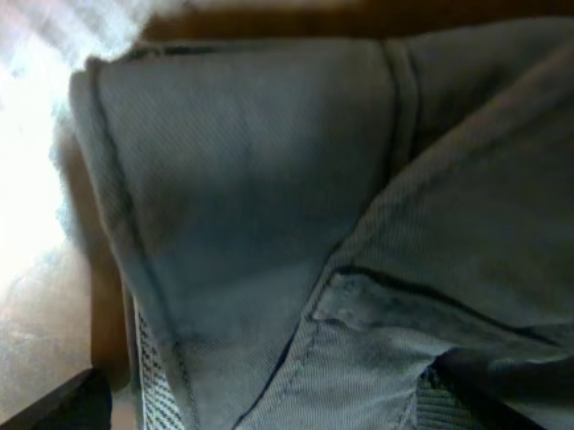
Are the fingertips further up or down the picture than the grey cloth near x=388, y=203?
down
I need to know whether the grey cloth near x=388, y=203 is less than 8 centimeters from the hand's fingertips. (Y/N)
Y
